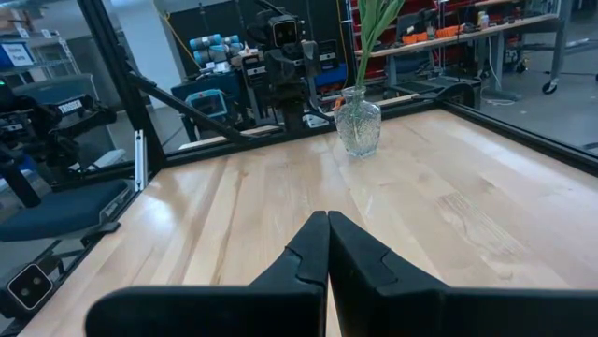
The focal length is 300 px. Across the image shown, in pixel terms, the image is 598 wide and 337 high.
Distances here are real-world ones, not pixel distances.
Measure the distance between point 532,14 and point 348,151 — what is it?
375.7 centimetres

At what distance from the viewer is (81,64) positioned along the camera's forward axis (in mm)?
4009

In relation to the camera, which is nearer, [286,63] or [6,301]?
[6,301]

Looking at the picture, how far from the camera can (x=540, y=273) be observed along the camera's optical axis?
0.274 m

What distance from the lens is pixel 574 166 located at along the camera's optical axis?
16.17 inches

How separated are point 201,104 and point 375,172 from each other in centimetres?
245.4

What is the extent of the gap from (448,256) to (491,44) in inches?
162.45

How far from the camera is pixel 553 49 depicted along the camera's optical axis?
10.171 feet

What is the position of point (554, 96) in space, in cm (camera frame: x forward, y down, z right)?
(302.8, -74.6, 257.8)

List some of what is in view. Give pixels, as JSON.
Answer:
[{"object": "clear vase", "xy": [360, 122]}]

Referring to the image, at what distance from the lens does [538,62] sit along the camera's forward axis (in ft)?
13.088

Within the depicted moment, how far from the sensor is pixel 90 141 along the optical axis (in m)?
1.632

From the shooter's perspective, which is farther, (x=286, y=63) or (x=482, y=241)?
(x=286, y=63)

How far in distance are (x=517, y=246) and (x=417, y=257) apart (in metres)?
0.100

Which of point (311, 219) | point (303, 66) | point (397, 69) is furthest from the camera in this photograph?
point (397, 69)

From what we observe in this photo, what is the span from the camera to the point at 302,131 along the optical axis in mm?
758

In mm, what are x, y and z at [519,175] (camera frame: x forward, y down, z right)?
(421, 7, 308)

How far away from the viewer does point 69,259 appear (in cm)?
46.6
